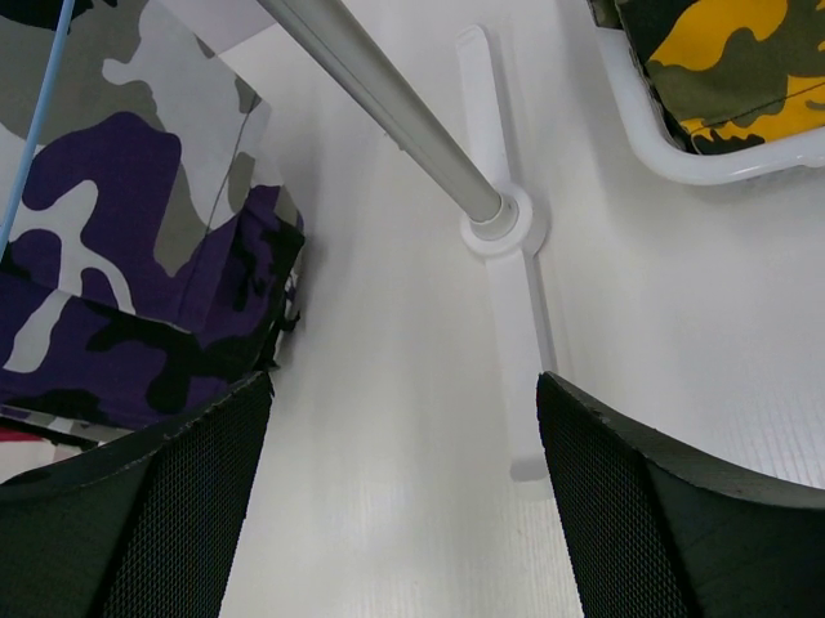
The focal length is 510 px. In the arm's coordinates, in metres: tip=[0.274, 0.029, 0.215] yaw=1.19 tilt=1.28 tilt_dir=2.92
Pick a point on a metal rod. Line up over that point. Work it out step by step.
Metal rod: at (325, 26)
Spot straight below the gripper: (555, 450)
Gap right in the picture ≈ -0.024 m
Gap up in the picture ≈ 0.137 m
Picture right, in the arm's axes = (cos(yaw), sin(yaw)) = (cos(1.19), sin(1.19)) = (0.372, 0.928)
Picture up, in the arm's axes = (-sin(yaw), cos(yaw)) = (-0.928, 0.372)
Move = gap right × picture right + gap up × picture up = -0.024 × (0.372, 0.928) + 0.137 × (-0.928, 0.372) = (-0.136, 0.029) m
Goal = tip + move = (0.274, 0.029) + (-0.136, 0.029) = (0.138, 0.058) m
Distance to move = √((-0.136)² + 0.029²) = 0.139 m
Lined up already (within 0.02 m)? 0.139 ≥ 0.02, so no
